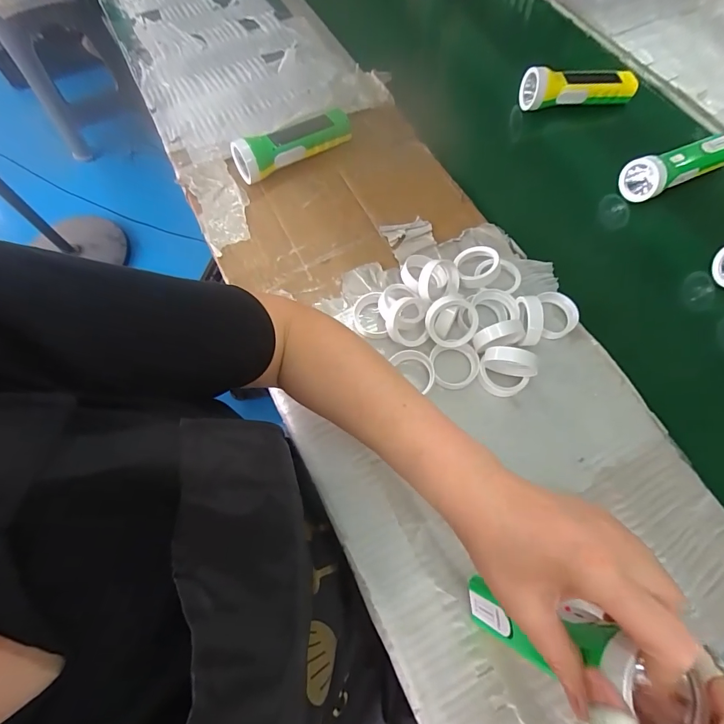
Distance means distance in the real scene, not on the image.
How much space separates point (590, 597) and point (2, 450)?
266 mm

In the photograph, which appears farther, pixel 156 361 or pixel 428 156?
pixel 428 156

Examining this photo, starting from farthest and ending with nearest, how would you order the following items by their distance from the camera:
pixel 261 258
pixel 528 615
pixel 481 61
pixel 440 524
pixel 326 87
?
pixel 481 61 > pixel 326 87 > pixel 261 258 > pixel 440 524 > pixel 528 615

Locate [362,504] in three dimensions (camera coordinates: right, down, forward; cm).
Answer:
(0.0, 13.6, 37.5)

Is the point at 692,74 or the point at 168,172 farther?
the point at 168,172

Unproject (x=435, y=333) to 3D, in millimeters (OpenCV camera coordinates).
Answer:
(77, -30, 411)

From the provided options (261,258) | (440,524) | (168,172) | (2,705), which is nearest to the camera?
(2,705)

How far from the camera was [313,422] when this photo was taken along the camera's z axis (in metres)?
0.40

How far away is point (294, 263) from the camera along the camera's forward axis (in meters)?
0.49

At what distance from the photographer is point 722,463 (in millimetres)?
557

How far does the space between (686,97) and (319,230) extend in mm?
621

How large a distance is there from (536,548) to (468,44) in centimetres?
141.7

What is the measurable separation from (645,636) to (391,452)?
0.16m

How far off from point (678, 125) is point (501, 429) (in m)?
0.58

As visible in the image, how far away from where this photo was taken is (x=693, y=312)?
1.731 ft

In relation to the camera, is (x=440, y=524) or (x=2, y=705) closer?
(x=2, y=705)

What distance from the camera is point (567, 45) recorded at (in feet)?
2.63

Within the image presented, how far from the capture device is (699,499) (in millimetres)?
377

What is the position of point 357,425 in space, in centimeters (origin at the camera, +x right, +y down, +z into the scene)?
(-0.3, 4.7, 29.0)

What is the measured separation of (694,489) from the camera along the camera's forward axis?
380mm

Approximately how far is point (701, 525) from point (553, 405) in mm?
163

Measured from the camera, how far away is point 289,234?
508mm

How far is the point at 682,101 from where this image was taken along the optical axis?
0.61m
